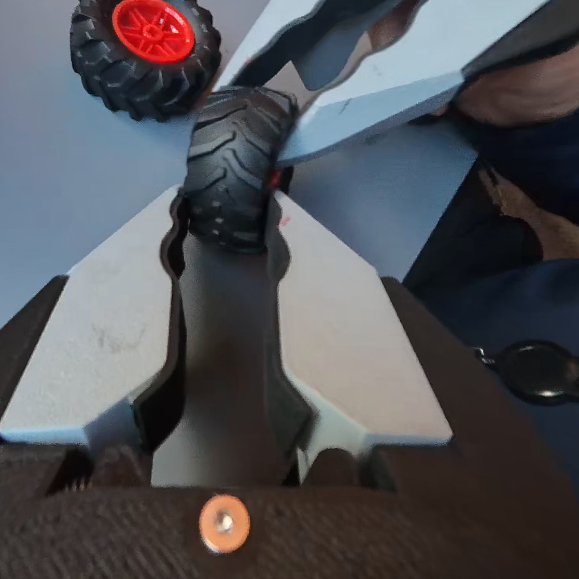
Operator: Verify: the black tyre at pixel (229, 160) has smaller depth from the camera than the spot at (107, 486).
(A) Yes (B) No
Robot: B
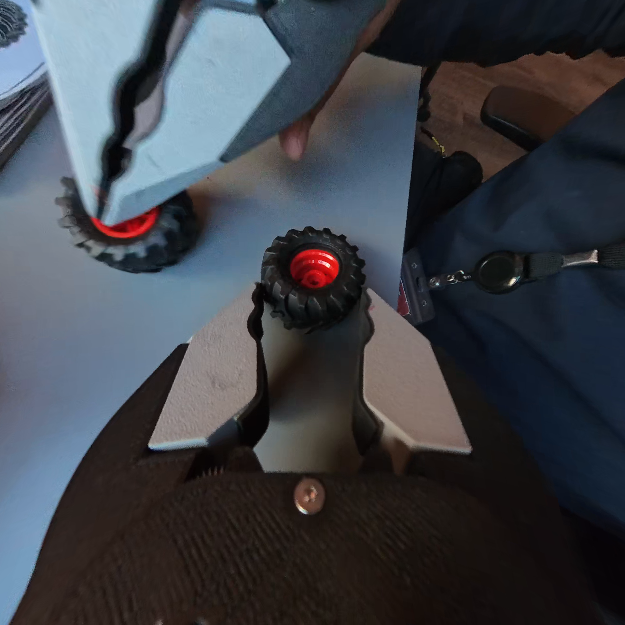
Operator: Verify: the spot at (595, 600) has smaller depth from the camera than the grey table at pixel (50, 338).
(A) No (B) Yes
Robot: A
